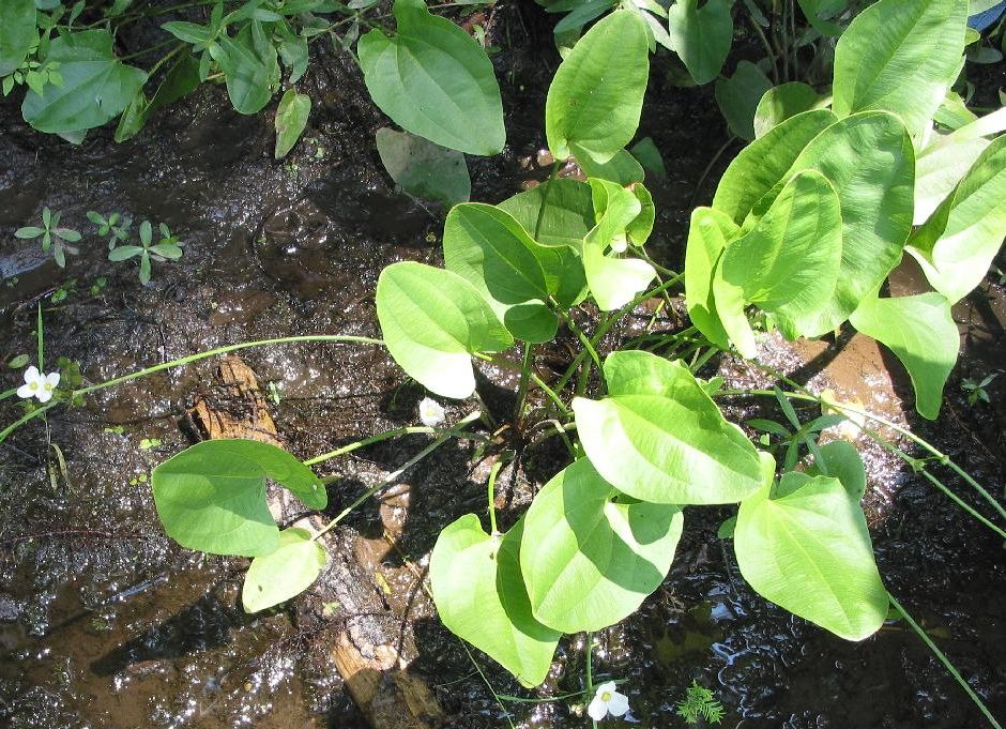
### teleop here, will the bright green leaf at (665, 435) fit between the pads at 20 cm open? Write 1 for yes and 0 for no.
1

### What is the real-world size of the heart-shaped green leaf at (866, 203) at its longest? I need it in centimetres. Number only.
15.6

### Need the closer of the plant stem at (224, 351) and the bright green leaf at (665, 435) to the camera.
bright green leaf

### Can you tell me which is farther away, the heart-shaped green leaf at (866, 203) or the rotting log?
rotting log

